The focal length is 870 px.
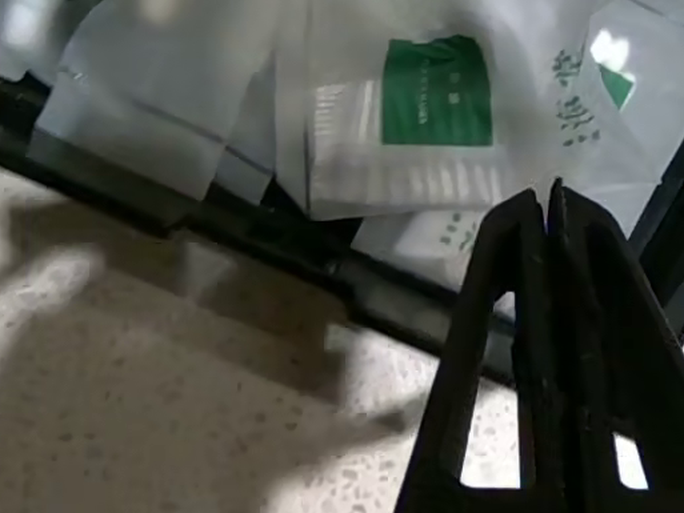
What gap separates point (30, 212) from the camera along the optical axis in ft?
0.819

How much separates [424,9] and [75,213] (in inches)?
4.37

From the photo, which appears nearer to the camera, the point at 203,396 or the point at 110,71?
the point at 110,71

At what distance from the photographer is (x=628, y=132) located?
22.0 cm

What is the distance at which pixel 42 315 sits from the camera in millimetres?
256

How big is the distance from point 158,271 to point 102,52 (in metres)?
0.067

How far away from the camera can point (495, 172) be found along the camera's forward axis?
221mm

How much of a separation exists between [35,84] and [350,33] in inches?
3.10

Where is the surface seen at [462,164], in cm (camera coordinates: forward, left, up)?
(22.1, -3.1, 2.4)

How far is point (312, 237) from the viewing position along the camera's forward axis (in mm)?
233

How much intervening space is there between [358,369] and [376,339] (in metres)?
0.011

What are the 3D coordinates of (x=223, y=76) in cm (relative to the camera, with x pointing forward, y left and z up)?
(21.2, 2.7, 4.3)

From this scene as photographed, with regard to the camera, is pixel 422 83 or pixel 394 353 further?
pixel 394 353

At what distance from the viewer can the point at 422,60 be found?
8.47 inches

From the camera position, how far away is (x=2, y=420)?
0.263 m

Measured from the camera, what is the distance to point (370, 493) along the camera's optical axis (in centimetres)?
27.2

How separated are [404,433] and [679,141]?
12.0 cm

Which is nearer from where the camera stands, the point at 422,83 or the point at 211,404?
the point at 422,83

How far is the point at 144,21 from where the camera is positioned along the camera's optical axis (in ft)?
0.684

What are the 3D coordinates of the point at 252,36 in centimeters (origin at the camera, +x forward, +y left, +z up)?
(21.0, 2.0, 5.2)

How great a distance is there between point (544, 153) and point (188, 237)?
10.3 cm
